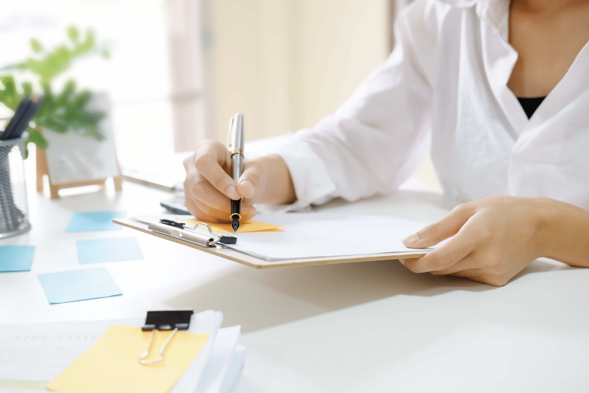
The actual length of the clipboard at (258,261) is close to 10.8 inches.
The fountain pen is roughly 0.5 inches across.
Judging from the image, the blue sticky note at (78,285) is about 2.9 inches long.
The camera is separated from the fountain pen by 32.6 inches.
Looking at the clipboard at (258,261) and the yellow sticky note at (229,230), the camera sits closer to the clipboard.
